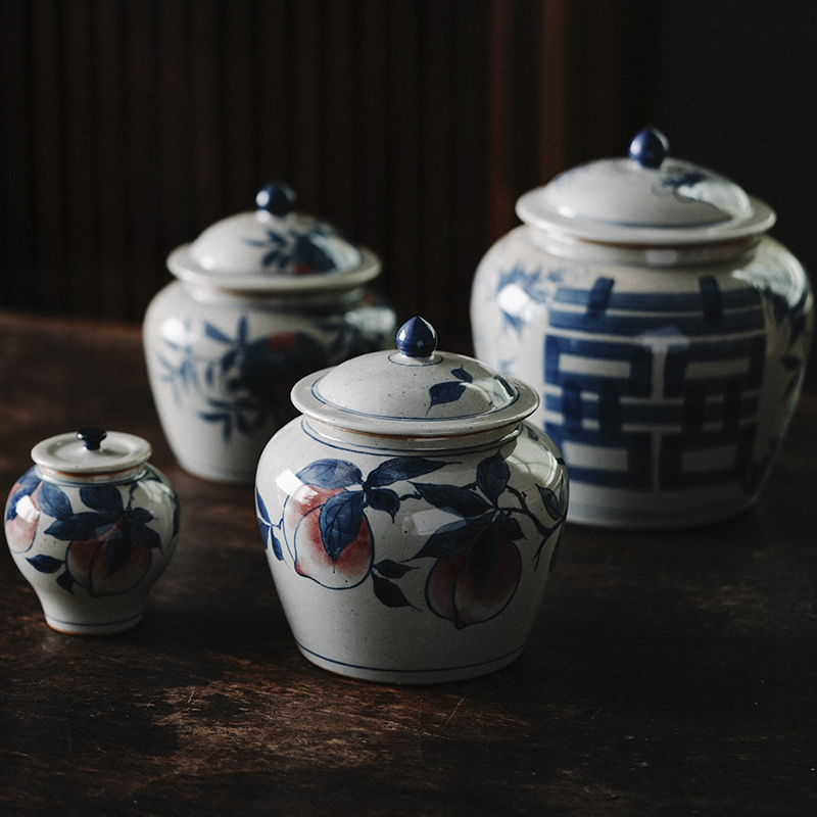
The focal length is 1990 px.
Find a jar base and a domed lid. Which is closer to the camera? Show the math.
Jar base: pixel (413, 671), depth: about 110.3 cm
Domed lid: pixel (645, 201), depth: about 128.2 cm
Comparison: 110.3 < 128.2
Closer: jar base
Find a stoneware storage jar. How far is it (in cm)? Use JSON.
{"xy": [649, 334], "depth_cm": 127.1}
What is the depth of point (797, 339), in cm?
131.6
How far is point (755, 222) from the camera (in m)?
1.29
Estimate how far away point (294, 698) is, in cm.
109.4
